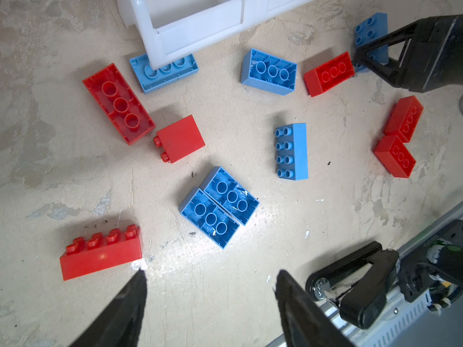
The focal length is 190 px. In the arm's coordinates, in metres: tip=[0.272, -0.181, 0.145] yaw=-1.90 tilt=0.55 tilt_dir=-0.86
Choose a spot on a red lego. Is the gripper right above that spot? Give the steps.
Red lego: pixel (100, 255)
Where the gripper would land: (174, 215)
Gap right in the picture ≈ -0.068 m
Gap up in the picture ≈ -0.021 m
Picture right, in the arm's axes = (cos(yaw), sin(yaw)) = (cos(-1.90), sin(-1.90)) = (-0.323, -0.946)
Picture up, in the arm's axes = (-sin(yaw), cos(yaw)) = (0.946, -0.323)
Move = gap right × picture right + gap up × picture up = -0.068 × (-0.323, -0.946) + (-0.021) × (0.946, -0.323) = (0.002, 0.071) m
Target = tip + move = (0.272, -0.181) + (0.002, 0.071) = (0.274, -0.110) m
Distance to move = √(0.002² + 0.071²) = 0.071 m
Lined up (within 0.02 m)? 0.071 ≥ 0.02, so no
